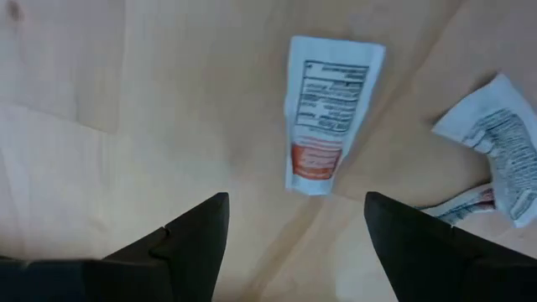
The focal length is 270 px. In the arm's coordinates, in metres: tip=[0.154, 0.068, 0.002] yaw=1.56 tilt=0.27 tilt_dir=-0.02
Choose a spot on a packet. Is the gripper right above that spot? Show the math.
Packet: pixel (329, 115)
Spot straight below the gripper: (294, 191)
Gap right in the image ≈ 0.011 m
Gap up in the image ≈ 0.037 m
Image right, in the arm's axes = (cos(yaw), sin(yaw)) = (cos(1.56), sin(1.56)) = (0.011, 1.000)
Image up, in the arm's axes = (-sin(yaw), cos(yaw)) = (-1.000, 0.011)
Move = gap right × image right + gap up × image up = 0.011 × (0.011, 1.000) + 0.037 × (-1.000, 0.011) = (-0.037, 0.011) m
Target = tip + move = (0.154, 0.068) + (-0.037, 0.011) = (0.117, 0.079) m
Length of the move = √((-0.037)² + 0.011²) = 0.039 m
Lined up (within 0.02 m)? 0.039 ≥ 0.02, so no
